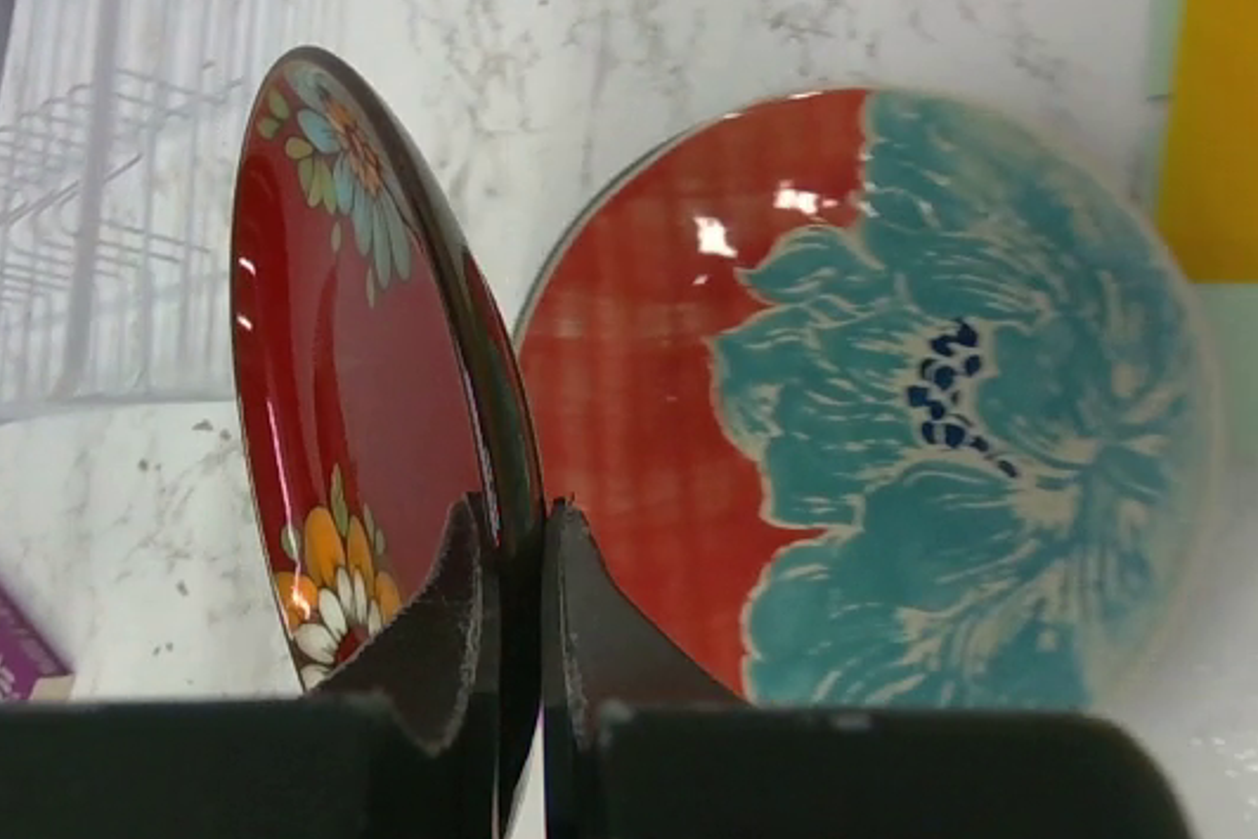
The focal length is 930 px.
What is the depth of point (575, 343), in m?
0.337
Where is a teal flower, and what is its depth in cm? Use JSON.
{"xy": [961, 391], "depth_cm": 26.3}
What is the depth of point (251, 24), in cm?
54.9
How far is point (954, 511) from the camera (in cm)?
26.0
